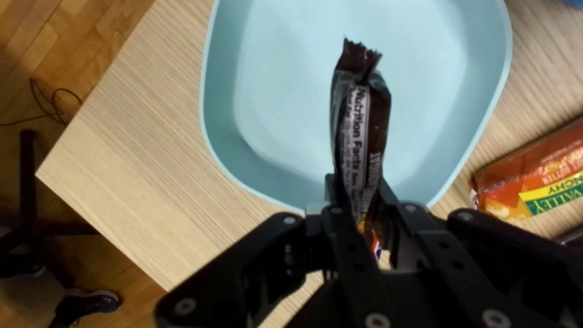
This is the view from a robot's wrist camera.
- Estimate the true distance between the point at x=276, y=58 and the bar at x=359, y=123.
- roughly 135 mm
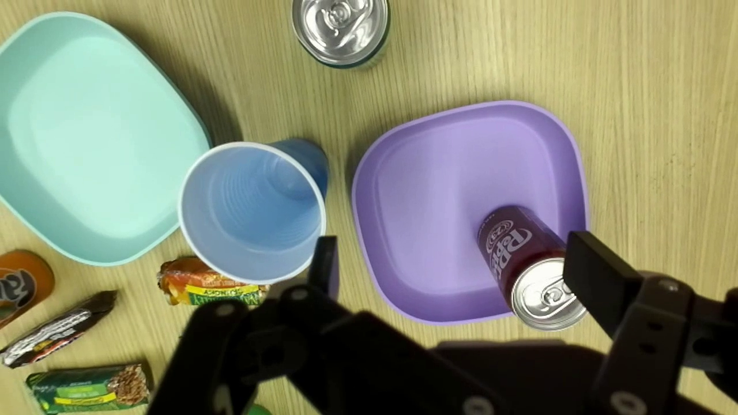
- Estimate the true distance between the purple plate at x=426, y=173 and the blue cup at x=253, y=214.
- roughly 147 mm
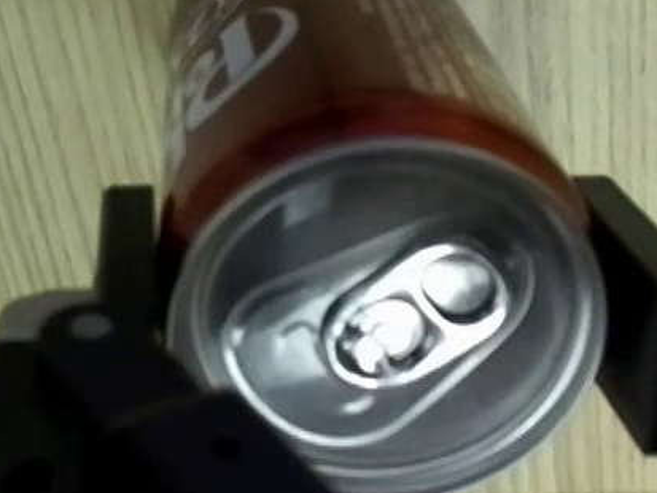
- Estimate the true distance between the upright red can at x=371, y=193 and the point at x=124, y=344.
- roughly 41 mm
